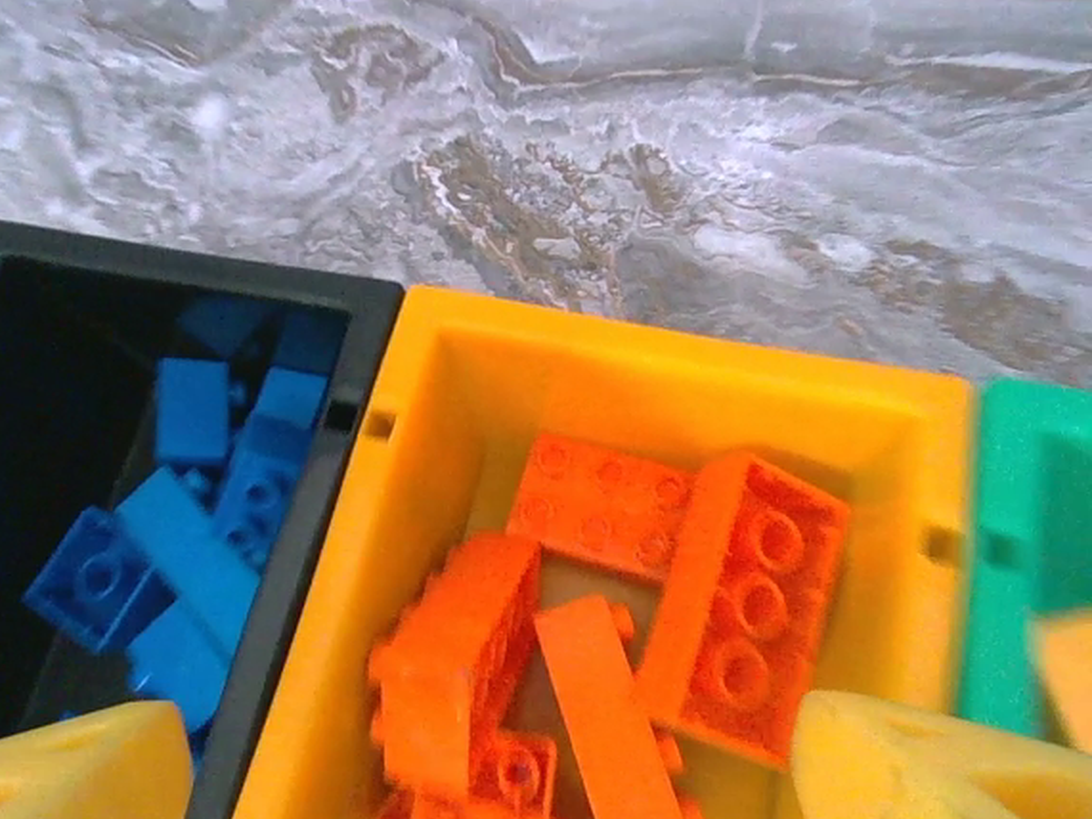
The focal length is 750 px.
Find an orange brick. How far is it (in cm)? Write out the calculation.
Location: (605, 508)
Opposite edges: (583, 562), (615, 452)
Size in the image = √((615 - 583)² + (562 - 452)²) = 115 px
Real size ≈ 3.1 cm
Distance from the camera = focal length × real size / size in the image = 750 × 3.1 / 115 = 20.2 cm
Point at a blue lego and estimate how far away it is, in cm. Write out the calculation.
Location: (194, 387)
Opposite edges: (158, 411), (229, 413)
Size in the image = √((229 - 158)² + (413 - 411)²) = 71 px
Real size ≈ 2.0 cm
Distance from the camera = focal length × real size / size in the image = 750 × 2.0 / 71 = 21.1 cm
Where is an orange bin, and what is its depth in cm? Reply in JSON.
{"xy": [482, 374], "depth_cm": 17.9}
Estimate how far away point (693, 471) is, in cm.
20.2
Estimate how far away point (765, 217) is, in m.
0.25
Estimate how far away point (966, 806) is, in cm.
6.3
